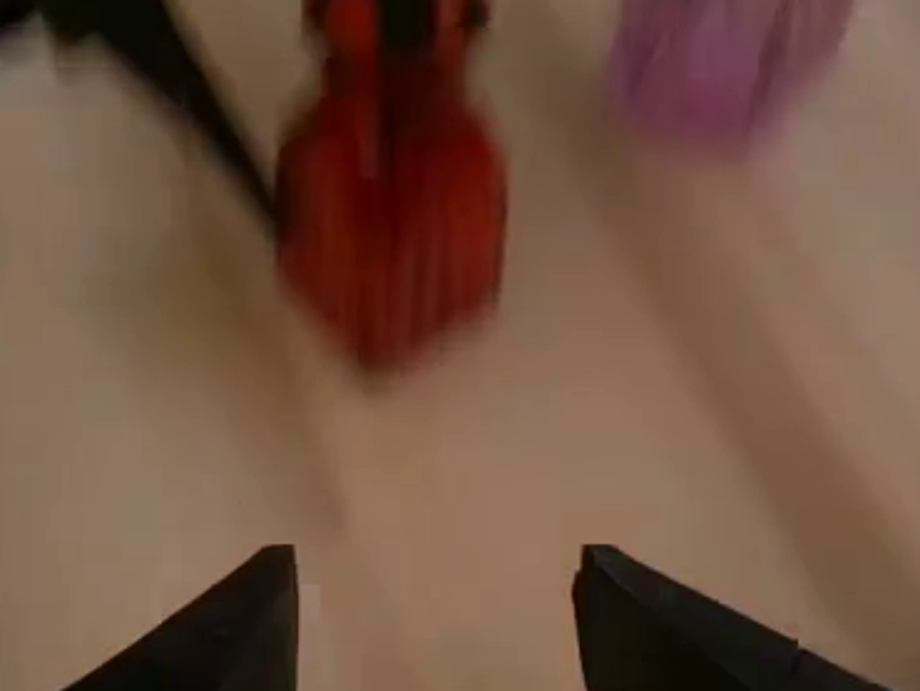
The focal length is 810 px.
Does reaching the pink vase near (722, 48) mean moving the hand left or right?
right
How far does the TCP still need to travel forward to reach the level of the pink vase near (722, 48), in centimeters?
16.1 cm
